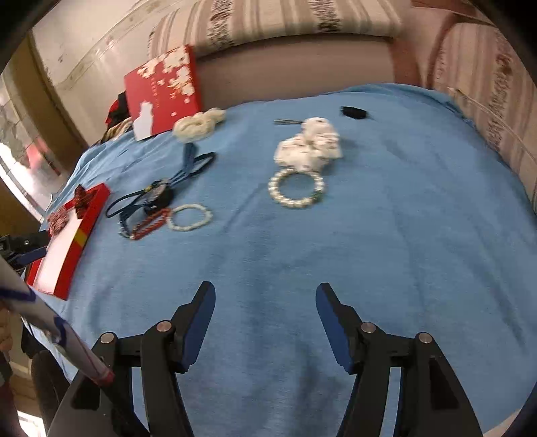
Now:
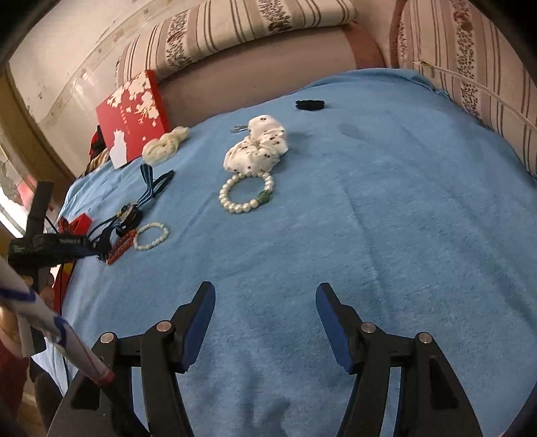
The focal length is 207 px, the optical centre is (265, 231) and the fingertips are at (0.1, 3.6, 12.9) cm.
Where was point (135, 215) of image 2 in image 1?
[167, 193]
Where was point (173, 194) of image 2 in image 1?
[214, 178]
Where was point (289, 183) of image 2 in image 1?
[339, 187]
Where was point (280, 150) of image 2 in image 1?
[333, 155]
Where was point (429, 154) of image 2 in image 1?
[456, 183]
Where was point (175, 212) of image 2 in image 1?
[218, 197]
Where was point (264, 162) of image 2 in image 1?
[318, 163]
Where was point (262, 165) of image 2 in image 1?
[316, 166]
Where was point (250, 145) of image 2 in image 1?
[305, 143]
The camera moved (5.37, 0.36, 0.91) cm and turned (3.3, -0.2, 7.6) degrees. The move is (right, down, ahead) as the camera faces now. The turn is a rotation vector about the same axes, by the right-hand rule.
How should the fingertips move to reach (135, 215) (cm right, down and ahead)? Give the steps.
Match in image 1: (167, 193)
Lens distortion: too large to triangulate
Depth ≈ 27.4 cm
Right of the camera ≈ -20.2 cm
Down from the camera ≈ -2.5 cm
Offset = (right, down, depth) − fingertips = (-20.2, -2.5, 27.4) − (0.1, 3.6, 12.9) = (-20.3, -6.1, 14.5) cm
Would closing now pinch that exact spot? no
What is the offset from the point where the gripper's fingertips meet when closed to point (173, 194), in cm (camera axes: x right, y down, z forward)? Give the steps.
Match in image 1: (214, 178)
Lens distortion: too large to triangulate
Depth ≈ 27.9 cm
Right of the camera ≈ -13.5 cm
Down from the camera ≈ -5.4 cm
Offset = (right, down, depth) − fingertips = (-13.5, -5.4, 27.9) − (0.1, 3.6, 12.9) = (-13.6, -9.0, 15.0) cm
Would closing now pinch that exact spot? no
